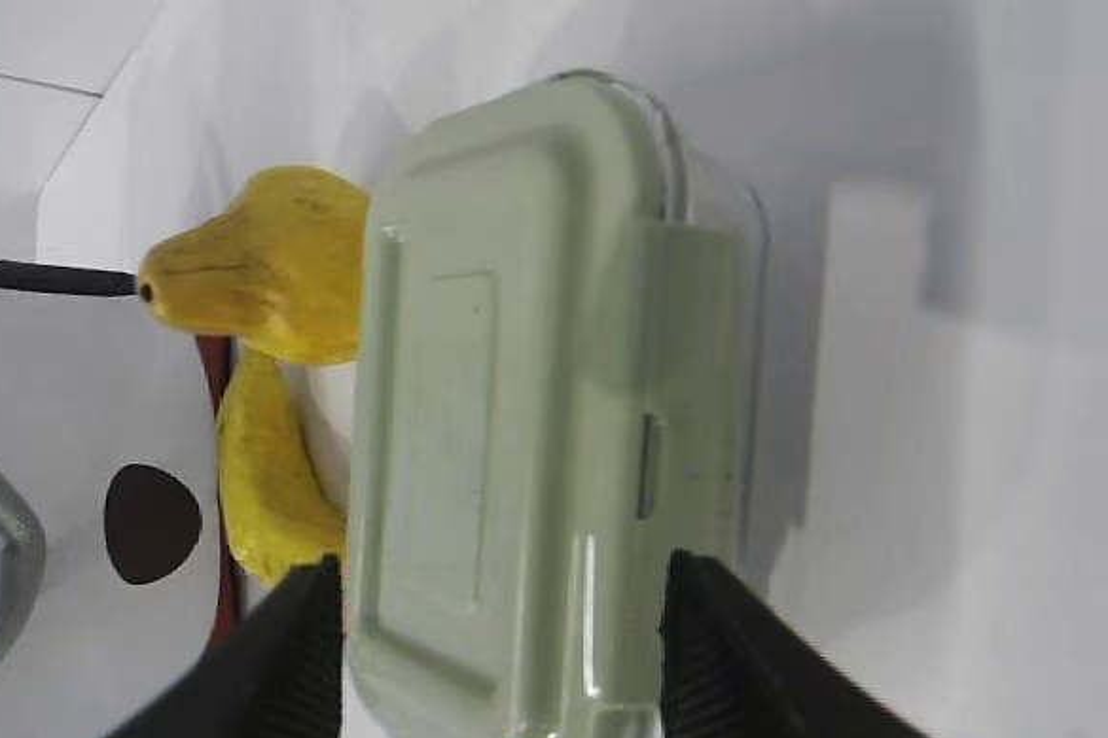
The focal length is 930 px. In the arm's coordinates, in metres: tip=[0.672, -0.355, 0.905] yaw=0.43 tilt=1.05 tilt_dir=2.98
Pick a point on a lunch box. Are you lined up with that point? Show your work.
Lunch box: pixel (540, 436)
Where the gripper would land if lowered vertically: (891, 575)
Gap right in the picture ≈ -0.033 m
Gap up in the picture ≈ 0.026 m
Picture right, in the arm's axes = (cos(yaw), sin(yaw)) = (cos(0.43), sin(0.43)) = (0.909, 0.417)
Picture up, in the arm's axes = (-sin(yaw), cos(yaw)) = (-0.417, 0.909)
Move = gap right × picture right + gap up × picture up = -0.033 × (0.909, 0.417) + 0.026 × (-0.417, 0.909) = (-0.041, 0.010) m
Target = tip + move = (0.672, -0.355) + (-0.041, 0.010) = (0.631, -0.345) m
Distance to move = √((-0.041)² + 0.010²) = 0.042 m
Lined up (within 0.02 m)? 0.042 ≥ 0.02, so no
